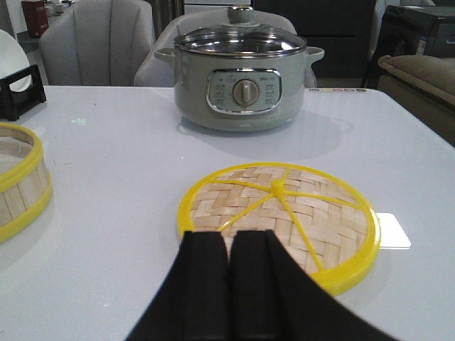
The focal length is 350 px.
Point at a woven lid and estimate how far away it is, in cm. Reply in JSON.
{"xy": [323, 220], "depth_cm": 35.6}
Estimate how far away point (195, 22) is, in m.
0.98
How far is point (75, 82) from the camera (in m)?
1.52
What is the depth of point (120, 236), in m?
0.38
